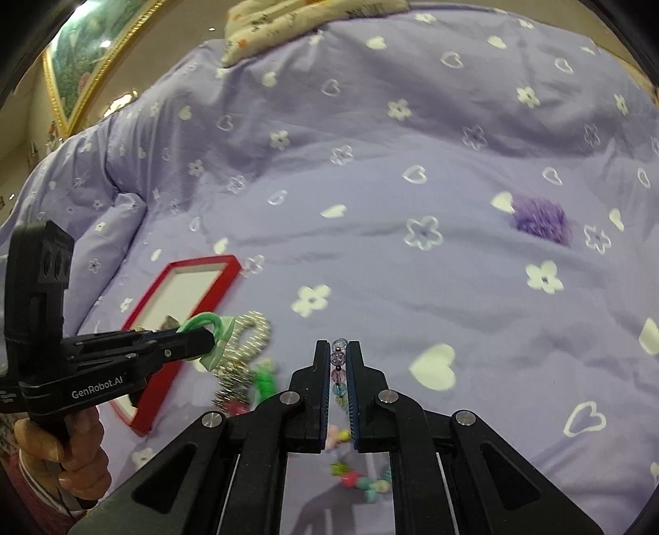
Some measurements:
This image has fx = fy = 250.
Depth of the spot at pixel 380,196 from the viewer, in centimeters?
35.1 centimeters
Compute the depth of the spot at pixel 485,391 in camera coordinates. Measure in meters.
0.148 meters
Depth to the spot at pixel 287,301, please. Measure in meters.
0.284 meters
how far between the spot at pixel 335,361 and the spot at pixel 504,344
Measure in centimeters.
14.1 centimeters
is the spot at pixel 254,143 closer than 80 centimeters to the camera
yes
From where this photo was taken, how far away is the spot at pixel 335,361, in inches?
5.0 inches
